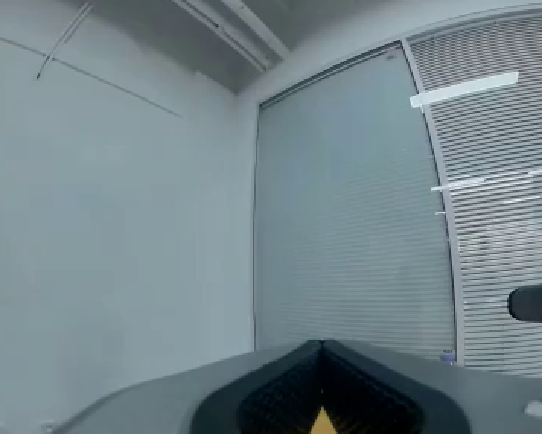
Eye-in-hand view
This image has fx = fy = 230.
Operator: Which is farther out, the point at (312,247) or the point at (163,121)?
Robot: The point at (163,121)
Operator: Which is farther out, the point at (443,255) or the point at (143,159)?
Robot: The point at (143,159)
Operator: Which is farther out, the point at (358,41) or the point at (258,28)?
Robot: The point at (258,28)
